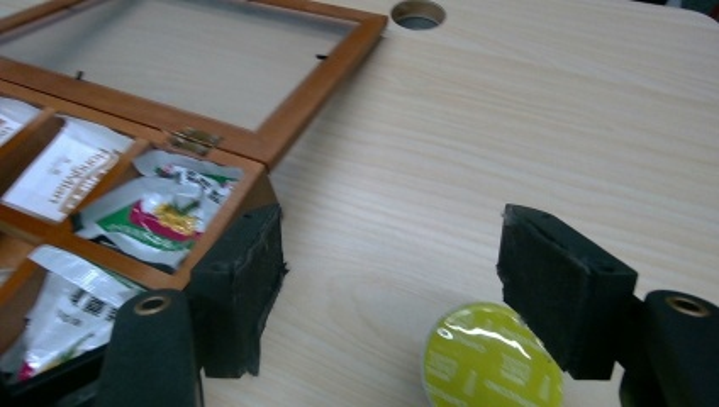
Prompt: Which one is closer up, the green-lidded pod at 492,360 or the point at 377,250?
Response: That's the green-lidded pod at 492,360.

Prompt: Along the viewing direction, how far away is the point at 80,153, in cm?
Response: Roughly 19.3 cm.

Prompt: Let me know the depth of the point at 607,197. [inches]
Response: About 8.7 in.

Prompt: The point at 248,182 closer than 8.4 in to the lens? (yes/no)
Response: yes

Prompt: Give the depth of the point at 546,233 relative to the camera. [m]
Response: Its depth is about 0.072 m.

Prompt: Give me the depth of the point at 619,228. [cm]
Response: The point at 619,228 sits about 21.1 cm away.

